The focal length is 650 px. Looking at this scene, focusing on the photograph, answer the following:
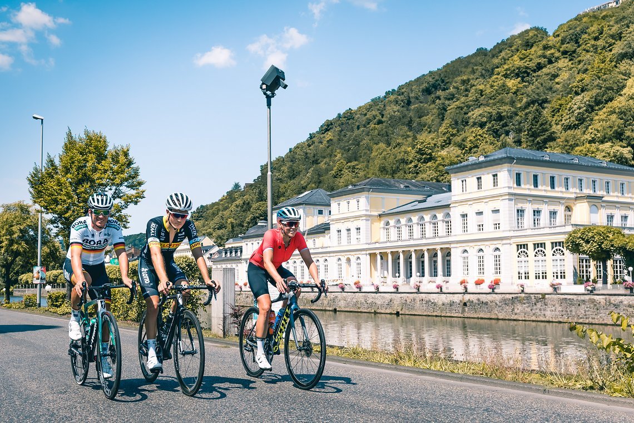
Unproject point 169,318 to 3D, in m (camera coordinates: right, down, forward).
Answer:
(-1.68, 1.21, 7.46)

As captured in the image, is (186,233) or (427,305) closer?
(186,233)

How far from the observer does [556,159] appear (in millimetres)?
70125

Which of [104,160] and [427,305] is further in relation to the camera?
[427,305]

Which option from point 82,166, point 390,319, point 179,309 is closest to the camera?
point 179,309

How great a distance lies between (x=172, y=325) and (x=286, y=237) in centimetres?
171

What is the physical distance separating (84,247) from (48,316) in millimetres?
20971

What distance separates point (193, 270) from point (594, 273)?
45.7 metres

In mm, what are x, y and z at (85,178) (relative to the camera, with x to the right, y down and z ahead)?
(-11350, -1594, 32062)

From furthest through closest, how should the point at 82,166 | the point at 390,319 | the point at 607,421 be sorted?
the point at 390,319 → the point at 82,166 → the point at 607,421

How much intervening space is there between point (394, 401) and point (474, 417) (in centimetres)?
102

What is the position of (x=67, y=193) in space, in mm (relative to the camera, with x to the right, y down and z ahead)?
(-11998, -841, 31406)

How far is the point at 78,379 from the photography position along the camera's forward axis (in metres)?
8.04

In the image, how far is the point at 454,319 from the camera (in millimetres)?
49094

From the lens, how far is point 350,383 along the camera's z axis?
8367 mm

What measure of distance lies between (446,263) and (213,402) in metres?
68.3

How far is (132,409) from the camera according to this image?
6.62 m

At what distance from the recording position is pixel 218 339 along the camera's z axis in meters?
15.2

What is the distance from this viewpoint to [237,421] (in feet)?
20.0

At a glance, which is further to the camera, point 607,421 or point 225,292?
point 225,292

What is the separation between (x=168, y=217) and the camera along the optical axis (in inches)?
304

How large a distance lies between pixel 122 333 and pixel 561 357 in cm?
1430

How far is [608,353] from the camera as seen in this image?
10398 millimetres
